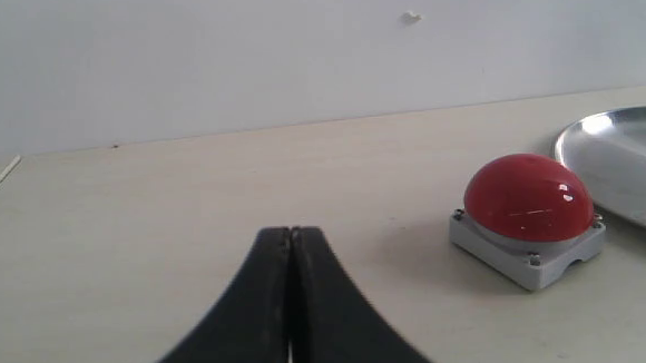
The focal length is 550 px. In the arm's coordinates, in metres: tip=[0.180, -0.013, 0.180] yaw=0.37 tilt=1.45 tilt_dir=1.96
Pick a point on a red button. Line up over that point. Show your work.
Red button: at (526, 202)
Where the gripper would land: below the image
Offset right in the image ≈ 0.152 m
Offset up in the image ≈ 0.238 m
Image right, in the arm's axes = (cos(yaw), sin(yaw)) = (cos(0.37), sin(0.37)) = (0.932, 0.362)
Image up, in the arm's axes = (-sin(yaw), cos(yaw)) = (-0.362, 0.932)
Move = offset right × image right + offset up × image up = 0.152 × (0.932, 0.362) + 0.238 × (-0.362, 0.932) = (0.056, 0.277) m
Goal = tip + move = (0.180, -0.013) + (0.056, 0.277) = (0.236, 0.264) m
Distance to move = √(0.056² + 0.277²) = 0.283 m
Lined up before the move (within 0.02 m)? 0.283 ≥ 0.02, so no
